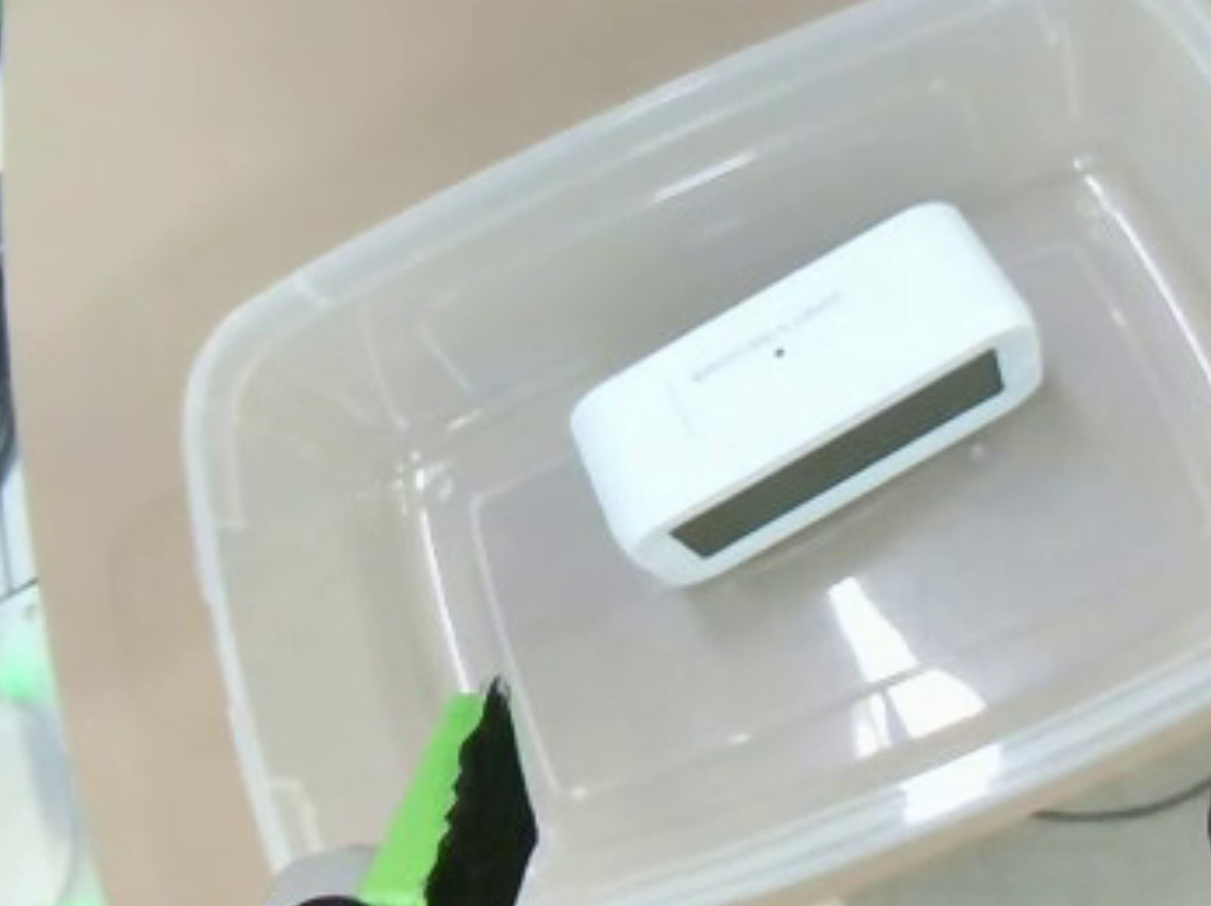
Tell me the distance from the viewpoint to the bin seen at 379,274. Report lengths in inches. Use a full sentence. The bin seen at 379,274 is at a depth of 14.6 inches.
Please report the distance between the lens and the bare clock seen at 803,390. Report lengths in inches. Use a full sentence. The scene depth at the bare clock seen at 803,390 is 13.8 inches.
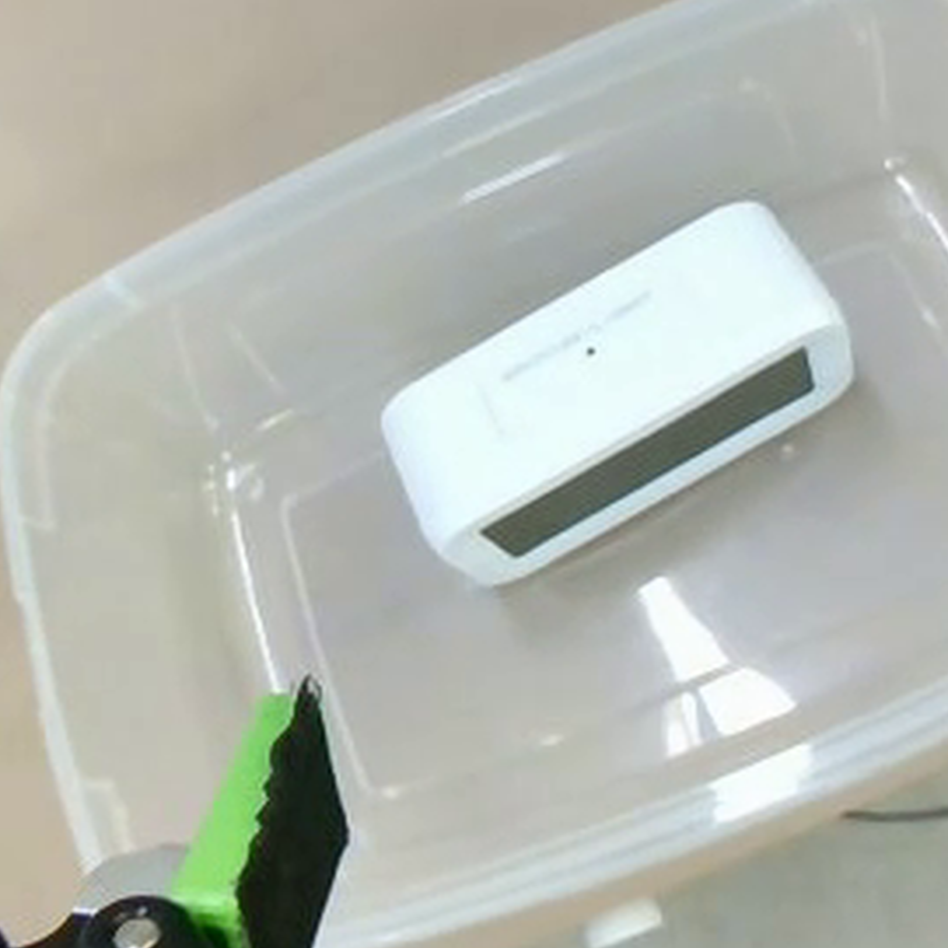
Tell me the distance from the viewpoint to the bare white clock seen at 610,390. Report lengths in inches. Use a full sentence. The bare white clock seen at 610,390 is at a depth of 13.8 inches.
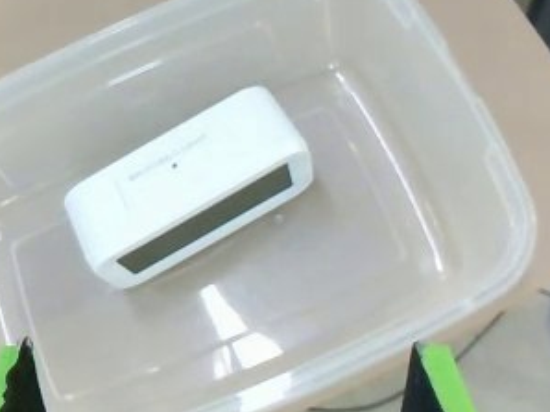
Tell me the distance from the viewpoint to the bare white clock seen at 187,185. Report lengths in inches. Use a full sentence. The bare white clock seen at 187,185 is at a depth of 13.8 inches.
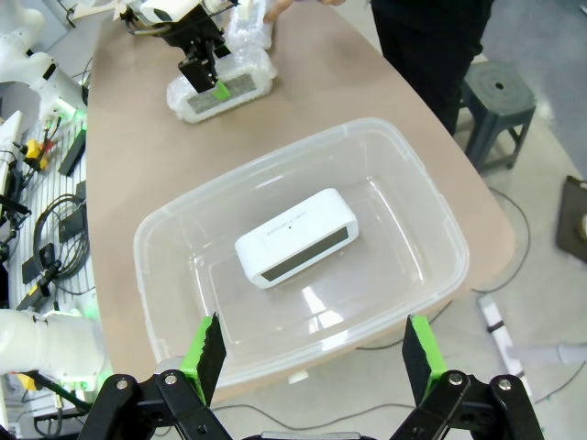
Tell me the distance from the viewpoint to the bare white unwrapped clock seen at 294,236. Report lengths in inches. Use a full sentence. The bare white unwrapped clock seen at 294,236 is at a depth of 13.9 inches.
